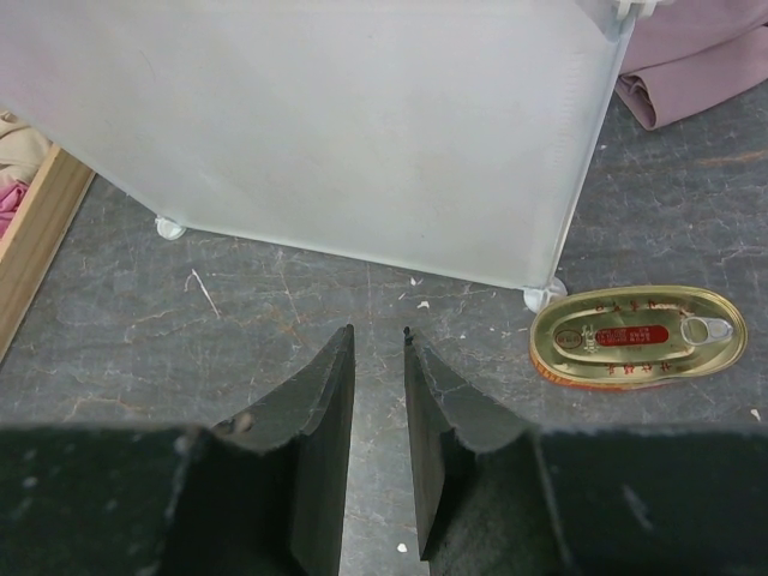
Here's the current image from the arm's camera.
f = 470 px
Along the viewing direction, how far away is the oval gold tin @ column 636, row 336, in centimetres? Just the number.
34.8
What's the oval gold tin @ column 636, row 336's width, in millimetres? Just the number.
77
